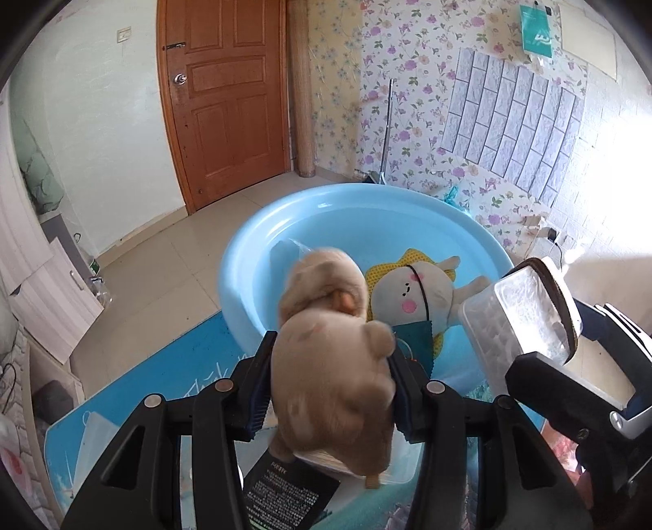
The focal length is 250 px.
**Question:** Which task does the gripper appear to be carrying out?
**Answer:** It seems to be moving a plush toy into or out of a round tub.

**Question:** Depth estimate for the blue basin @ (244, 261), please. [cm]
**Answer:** about 20.0 cm

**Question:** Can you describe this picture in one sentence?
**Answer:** A gripper is at a tan plush toy near a light blue basin holding another soft toy, in a room with a brown door and floral wallpaper.

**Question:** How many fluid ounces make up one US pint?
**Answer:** One US pint is 16 US fluid ounces.

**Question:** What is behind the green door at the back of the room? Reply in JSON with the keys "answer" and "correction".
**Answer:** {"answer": null, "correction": "The door is reddish-brown, not green, and it is closed, so what is behind it can't be seen."}

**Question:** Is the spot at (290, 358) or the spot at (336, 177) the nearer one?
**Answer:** the spot at (290, 358)

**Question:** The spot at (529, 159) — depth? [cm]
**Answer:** about 78.6 cm

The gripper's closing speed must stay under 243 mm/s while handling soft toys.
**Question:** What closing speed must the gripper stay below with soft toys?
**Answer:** It must stay below 243 mm/s.

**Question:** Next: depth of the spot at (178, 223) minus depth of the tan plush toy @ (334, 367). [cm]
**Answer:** about 129.8 cm

